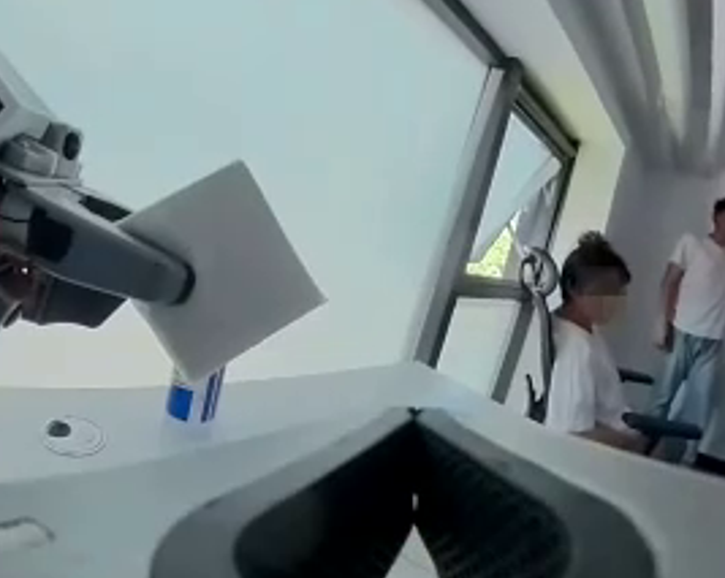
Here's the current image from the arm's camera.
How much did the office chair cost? The photo can't show what the chair cost.
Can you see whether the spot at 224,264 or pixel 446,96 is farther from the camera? pixel 446,96
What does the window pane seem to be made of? Glass
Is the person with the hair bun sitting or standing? Sitting
